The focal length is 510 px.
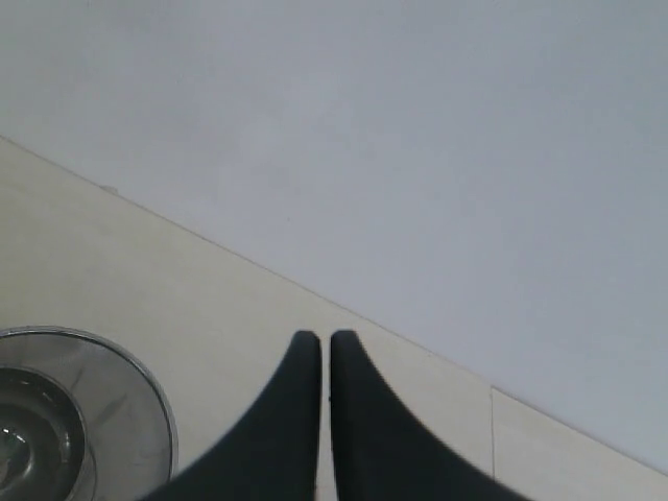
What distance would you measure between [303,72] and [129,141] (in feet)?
0.77

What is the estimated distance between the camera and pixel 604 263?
56.4 cm

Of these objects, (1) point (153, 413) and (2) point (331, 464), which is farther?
(1) point (153, 413)

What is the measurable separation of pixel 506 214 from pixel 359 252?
0.18 m

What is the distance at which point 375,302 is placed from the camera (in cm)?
69.0

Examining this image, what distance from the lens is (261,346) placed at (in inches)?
24.40

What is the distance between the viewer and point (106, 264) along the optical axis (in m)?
0.60

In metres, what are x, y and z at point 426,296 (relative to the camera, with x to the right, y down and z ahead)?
(0.120, 0.089, 0.660)

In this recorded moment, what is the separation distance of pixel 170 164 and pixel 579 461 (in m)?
0.68

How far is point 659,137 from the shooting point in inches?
18.28

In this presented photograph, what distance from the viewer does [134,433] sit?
0.47 meters

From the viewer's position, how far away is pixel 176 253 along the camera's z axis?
649 millimetres

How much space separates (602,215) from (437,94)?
213 millimetres

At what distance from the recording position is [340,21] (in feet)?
1.49

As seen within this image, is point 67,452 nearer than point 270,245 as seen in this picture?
Yes

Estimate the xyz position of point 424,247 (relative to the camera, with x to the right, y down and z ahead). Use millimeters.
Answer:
(108, 24, 606)

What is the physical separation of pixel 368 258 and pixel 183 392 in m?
0.26

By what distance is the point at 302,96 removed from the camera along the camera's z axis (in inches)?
20.10

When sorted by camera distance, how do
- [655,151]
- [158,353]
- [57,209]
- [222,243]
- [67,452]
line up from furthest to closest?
1. [222,243]
2. [57,209]
3. [158,353]
4. [655,151]
5. [67,452]

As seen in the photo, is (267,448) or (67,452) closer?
(267,448)

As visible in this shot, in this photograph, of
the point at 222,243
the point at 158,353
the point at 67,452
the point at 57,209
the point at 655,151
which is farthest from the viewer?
the point at 222,243

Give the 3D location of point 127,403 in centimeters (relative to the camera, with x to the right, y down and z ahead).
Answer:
(-18.9, 16.2, 47.9)

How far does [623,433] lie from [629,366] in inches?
6.37
